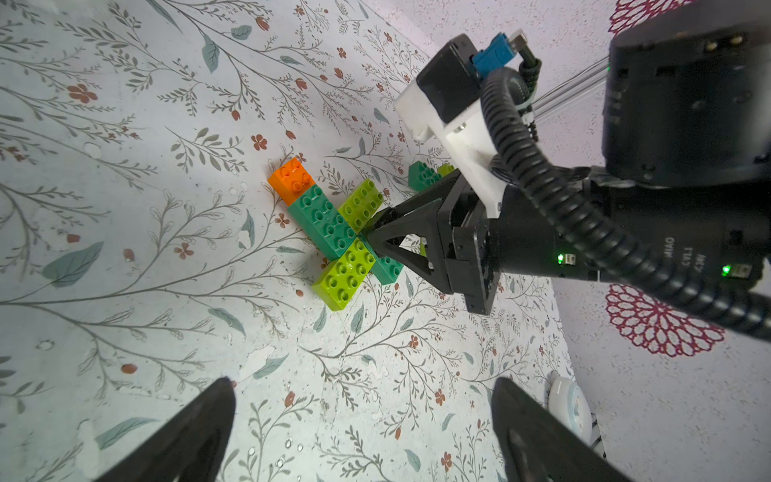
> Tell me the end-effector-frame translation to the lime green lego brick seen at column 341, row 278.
2.3cm left, then 5.3cm down, then 14.1cm forward
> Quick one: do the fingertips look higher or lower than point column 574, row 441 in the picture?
higher
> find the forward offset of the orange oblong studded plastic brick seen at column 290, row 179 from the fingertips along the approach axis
19.4cm
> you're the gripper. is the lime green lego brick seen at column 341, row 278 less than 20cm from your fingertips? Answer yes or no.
yes
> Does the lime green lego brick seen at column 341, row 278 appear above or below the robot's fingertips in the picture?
above
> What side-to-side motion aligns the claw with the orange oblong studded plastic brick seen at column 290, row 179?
7.4cm left
